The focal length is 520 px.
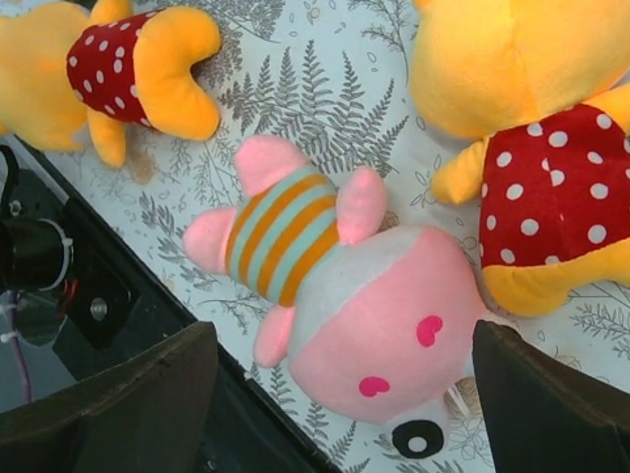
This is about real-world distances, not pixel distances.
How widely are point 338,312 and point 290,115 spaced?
7.02 inches

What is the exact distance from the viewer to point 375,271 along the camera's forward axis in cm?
26.1

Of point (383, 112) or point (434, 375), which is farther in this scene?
point (383, 112)

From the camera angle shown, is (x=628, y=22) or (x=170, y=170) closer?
(x=628, y=22)

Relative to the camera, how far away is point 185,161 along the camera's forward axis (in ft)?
1.404

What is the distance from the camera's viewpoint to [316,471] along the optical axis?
0.360m

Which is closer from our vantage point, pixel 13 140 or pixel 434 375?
pixel 434 375

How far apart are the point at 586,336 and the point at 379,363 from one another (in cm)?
12.6

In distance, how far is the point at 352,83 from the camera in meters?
0.359

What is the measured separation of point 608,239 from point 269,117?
0.252 meters

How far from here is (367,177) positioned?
0.280 m

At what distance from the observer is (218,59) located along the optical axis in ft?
1.365

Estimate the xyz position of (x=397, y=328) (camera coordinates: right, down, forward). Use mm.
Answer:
(40, 45, 247)

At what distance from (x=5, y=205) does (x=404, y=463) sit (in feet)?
1.484

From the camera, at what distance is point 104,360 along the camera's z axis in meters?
0.463

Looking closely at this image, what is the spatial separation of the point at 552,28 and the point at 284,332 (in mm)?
210

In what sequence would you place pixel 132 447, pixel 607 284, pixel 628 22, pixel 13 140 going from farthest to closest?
pixel 13 140 > pixel 607 284 > pixel 628 22 > pixel 132 447

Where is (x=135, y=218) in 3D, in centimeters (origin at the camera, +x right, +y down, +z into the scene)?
(-15.3, -1.5, 45.2)

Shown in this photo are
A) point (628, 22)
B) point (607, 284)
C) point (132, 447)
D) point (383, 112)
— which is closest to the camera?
point (132, 447)

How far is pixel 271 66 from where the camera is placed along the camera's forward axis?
39.2 cm

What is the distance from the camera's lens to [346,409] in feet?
0.896

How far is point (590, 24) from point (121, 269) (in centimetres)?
39.1

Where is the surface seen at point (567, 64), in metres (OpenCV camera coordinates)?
(0.114, -0.077, 0.228)
